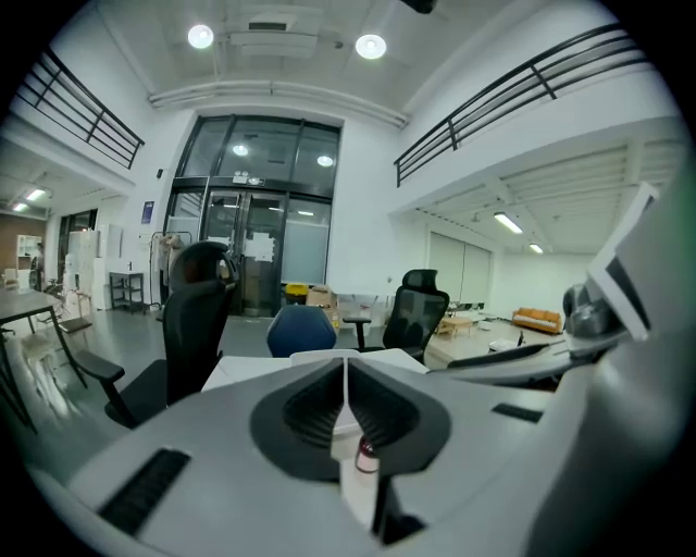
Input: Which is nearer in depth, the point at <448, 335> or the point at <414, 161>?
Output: point at <414, 161>
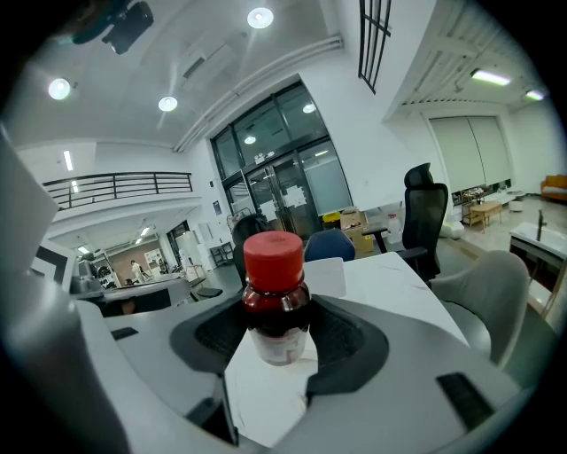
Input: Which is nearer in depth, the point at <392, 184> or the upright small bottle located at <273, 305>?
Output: upright small bottle located at <273, 305>
